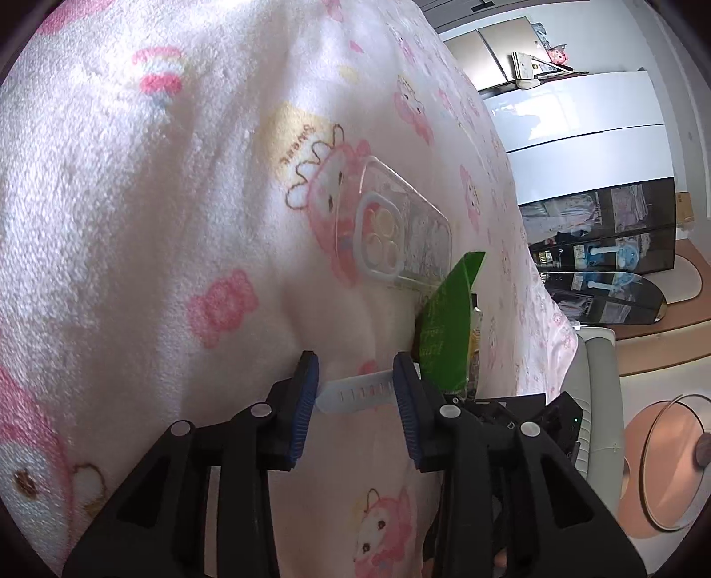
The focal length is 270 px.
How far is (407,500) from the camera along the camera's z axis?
0.137 m

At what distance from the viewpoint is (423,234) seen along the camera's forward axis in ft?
0.587

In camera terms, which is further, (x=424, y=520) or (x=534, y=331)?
(x=534, y=331)

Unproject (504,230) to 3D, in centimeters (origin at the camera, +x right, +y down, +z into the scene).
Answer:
(31.3, -12.5, 49.6)

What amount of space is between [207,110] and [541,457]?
0.136 m

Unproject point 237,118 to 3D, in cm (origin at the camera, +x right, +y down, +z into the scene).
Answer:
(-3.9, -5.7, 7.2)

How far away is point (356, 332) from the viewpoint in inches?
4.64

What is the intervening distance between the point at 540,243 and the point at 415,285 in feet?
6.792

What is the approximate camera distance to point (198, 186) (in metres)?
0.064

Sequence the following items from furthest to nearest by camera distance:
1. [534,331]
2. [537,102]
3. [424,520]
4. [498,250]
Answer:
[537,102] → [534,331] → [498,250] → [424,520]

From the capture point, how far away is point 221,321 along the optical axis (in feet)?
0.231

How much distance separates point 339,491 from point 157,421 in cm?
8.3

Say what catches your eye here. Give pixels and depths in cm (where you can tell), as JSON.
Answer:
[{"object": "clear phone case", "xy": [400, 226]}, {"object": "pink cartoon blanket", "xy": [155, 200], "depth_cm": 5.3}, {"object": "green corn packet", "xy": [449, 324], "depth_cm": 14.9}, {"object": "pale blue watch strap", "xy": [355, 391], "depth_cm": 10.8}, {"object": "wall decoration", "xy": [667, 463]}]

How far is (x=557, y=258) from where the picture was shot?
1669 mm

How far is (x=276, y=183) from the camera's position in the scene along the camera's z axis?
0.289 ft

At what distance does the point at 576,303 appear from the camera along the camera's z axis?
1731mm

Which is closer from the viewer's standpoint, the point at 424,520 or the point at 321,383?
the point at 321,383

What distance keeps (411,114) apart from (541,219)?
194.0 cm
